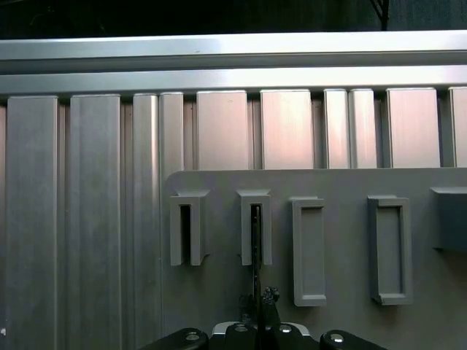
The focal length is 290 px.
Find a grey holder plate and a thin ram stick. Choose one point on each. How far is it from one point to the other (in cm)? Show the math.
Grey holder plate: pixel (343, 183), depth: about 17.0 cm
Thin ram stick: pixel (255, 237), depth: about 14.8 cm
Gap across the image: about 6.0 cm
Depth gap = 17.0 - 14.8 = 2.2 cm
Straight-line distance = sqrt(gap across the image^2 + depth gap^2) = sqrt(6.0^2 + 2.2^2) = 6.4 cm
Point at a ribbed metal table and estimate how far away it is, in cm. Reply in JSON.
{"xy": [220, 131], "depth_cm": 17.7}
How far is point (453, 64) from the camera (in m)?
0.18
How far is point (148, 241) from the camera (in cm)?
17.4
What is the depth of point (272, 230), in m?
0.17
